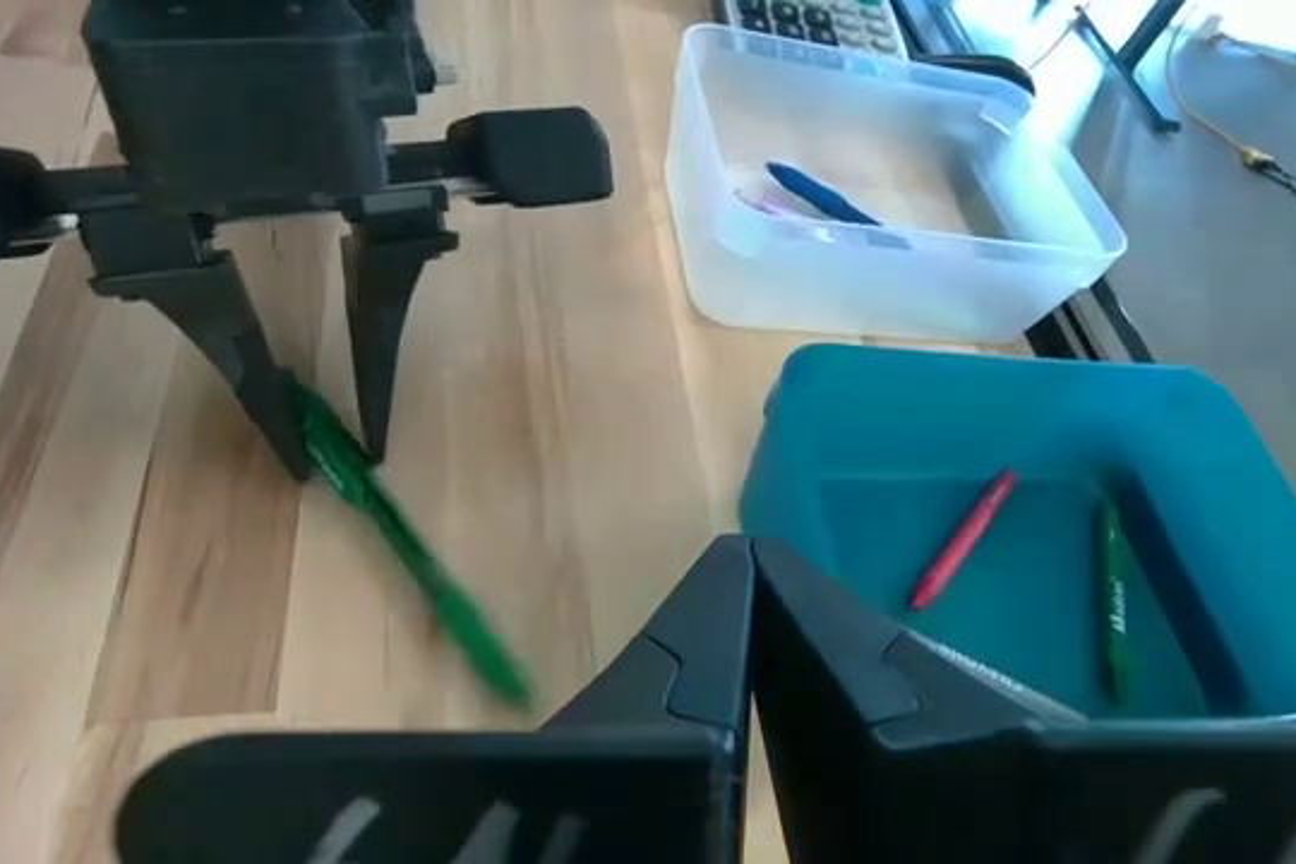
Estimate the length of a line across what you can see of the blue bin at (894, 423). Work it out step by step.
Actual size ≈ 12.3 cm
Opposite edges: (1066, 705), (1089, 362)
Apparent size = √((1089 - 1066)² + (705 - 362)²) = 344 px
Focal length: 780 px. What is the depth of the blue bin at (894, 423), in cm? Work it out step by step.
Distance = focal length × actual size / apparent size = 780 × 12.3 / 344 = 27.9 cm
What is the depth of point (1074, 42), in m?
2.881
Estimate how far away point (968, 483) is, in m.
0.317
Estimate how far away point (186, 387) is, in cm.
25.3
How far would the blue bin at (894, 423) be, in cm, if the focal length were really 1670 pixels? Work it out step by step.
Distance = focal length × actual size / apparent size = 1670 × 12.3 / 344 = 59.7 cm
